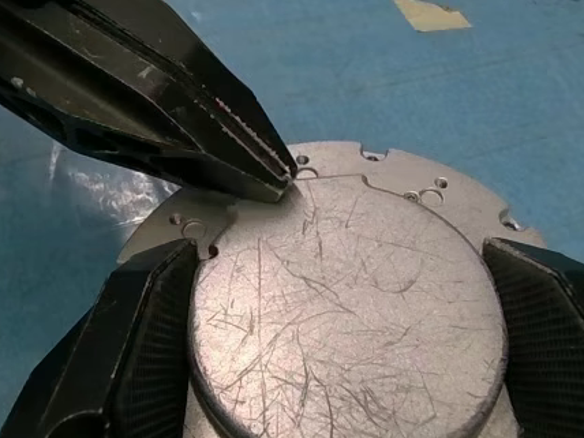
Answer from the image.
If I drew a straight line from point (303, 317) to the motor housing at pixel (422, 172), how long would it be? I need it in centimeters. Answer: Approx. 4.8 cm.
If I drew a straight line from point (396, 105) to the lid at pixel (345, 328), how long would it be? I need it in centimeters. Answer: Approx. 12.1 cm.
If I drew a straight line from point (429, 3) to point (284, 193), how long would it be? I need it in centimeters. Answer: Approx. 16.0 cm.
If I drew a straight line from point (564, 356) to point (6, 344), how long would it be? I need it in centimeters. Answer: Approx. 12.5 cm.
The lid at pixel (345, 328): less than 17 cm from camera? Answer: Yep.
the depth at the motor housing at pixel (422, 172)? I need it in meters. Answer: Approx. 0.119 m.
